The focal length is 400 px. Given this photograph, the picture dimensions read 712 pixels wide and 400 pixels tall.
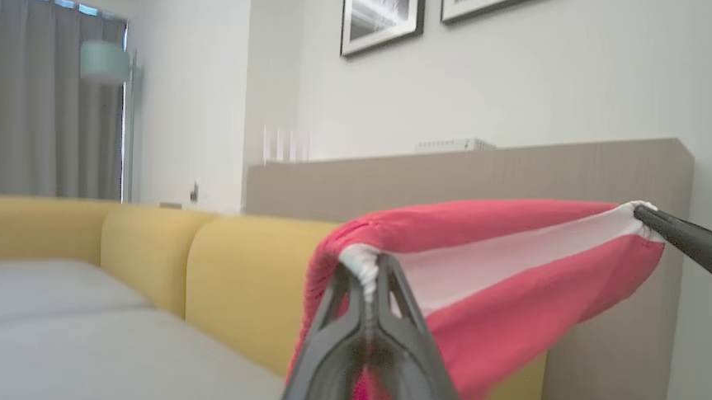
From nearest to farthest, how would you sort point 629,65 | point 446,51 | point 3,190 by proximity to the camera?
point 629,65, point 446,51, point 3,190

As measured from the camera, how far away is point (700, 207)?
2.765 ft

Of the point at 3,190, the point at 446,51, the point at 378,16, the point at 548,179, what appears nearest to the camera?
the point at 548,179

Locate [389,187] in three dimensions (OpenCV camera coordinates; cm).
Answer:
(9.7, -3.4, 115.9)

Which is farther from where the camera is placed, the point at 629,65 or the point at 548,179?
the point at 629,65

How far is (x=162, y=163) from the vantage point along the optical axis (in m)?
2.484

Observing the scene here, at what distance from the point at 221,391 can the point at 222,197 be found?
1260 millimetres

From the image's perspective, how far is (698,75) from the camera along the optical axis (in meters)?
0.870

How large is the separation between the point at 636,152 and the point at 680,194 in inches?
5.22

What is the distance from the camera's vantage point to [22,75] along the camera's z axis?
2.741 m

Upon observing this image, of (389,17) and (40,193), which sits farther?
(40,193)

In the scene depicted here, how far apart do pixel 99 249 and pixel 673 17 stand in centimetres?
263.2

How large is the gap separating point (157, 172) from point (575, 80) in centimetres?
234.0

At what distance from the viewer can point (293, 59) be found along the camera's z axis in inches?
75.64

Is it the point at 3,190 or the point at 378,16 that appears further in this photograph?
the point at 3,190

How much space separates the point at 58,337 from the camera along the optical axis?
0.954m

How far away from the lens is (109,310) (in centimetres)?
124.8

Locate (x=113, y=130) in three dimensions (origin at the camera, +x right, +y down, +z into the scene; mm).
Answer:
(-1840, -524, 3121)

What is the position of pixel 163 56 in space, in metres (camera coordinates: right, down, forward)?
(-1.183, -0.882, 2.568)

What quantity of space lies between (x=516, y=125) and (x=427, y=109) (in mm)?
329

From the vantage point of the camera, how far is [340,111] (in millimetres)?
1731

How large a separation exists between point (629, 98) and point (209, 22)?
1.878m

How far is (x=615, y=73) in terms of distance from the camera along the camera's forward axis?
0.994 metres
